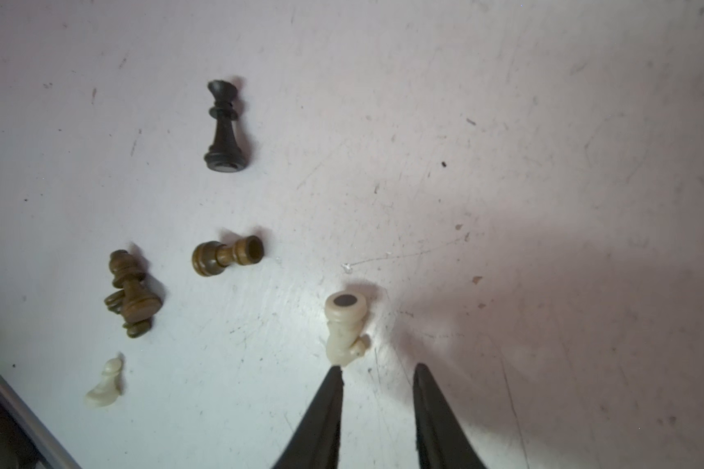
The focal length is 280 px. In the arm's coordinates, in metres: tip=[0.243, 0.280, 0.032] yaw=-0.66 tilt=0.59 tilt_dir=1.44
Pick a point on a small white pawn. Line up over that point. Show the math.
Small white pawn: at (105, 393)
Going straight down, the gripper lands at: (400, 350)
Error right in the picture: about -0.188 m
Error up in the picture: about -0.048 m
Picture right, in the arm's axes = (cos(yaw), sin(yaw)) = (cos(-0.66), sin(-0.66)) = (0.790, -0.613)
Picture up, in the arm's axes = (-sin(yaw), cos(yaw)) = (0.613, 0.790)
Move = error right * picture right + error up * picture up = -0.188 * (0.790, -0.613) + (-0.048) * (0.613, 0.790) = (-0.178, 0.077) m
Goal = tip + move = (0.243, 0.280) + (-0.178, 0.077) = (0.065, 0.357) m
Distance to move = sqrt((-0.178)^2 + 0.077^2) = 0.194 m
Already lined up (within 0.02 m)? 0.194 >= 0.02, so no
